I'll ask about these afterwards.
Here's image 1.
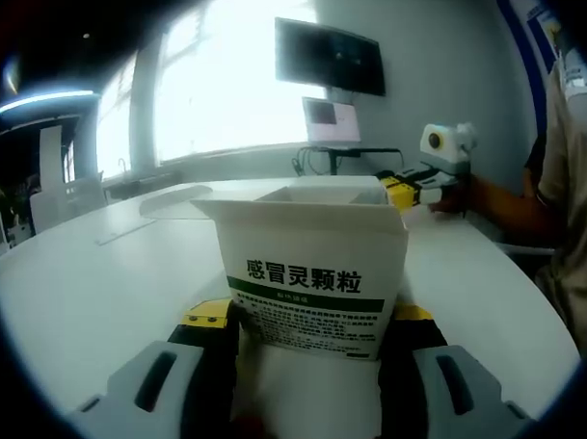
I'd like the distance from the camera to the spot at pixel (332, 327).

I'd estimate 8.8 centimetres.

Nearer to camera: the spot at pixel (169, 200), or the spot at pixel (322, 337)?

It's the spot at pixel (322, 337).

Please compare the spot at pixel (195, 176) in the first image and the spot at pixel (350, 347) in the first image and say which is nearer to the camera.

The spot at pixel (350, 347) in the first image sits closer.

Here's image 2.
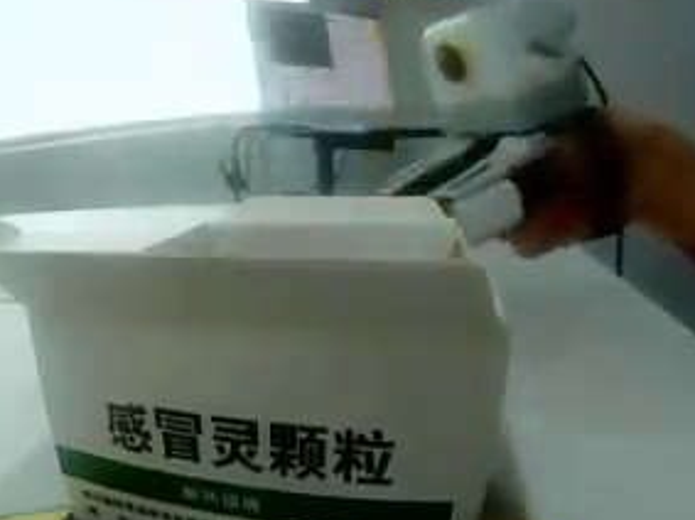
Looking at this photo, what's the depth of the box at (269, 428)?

The depth is 7.9 centimetres.

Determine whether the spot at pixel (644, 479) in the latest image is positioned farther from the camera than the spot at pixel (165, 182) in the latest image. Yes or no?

no

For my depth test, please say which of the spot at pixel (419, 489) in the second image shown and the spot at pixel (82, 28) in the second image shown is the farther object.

The farther one is the spot at pixel (82, 28) in the second image shown.

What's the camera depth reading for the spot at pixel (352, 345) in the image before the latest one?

Close to 8.8 centimetres.

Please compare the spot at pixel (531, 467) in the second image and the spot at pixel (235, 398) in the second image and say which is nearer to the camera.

The spot at pixel (235, 398) in the second image sits closer.

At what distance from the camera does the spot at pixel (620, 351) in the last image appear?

Somewhere near 28.7 centimetres.

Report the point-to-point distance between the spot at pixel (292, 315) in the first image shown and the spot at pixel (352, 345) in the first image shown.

3.6 centimetres or so.

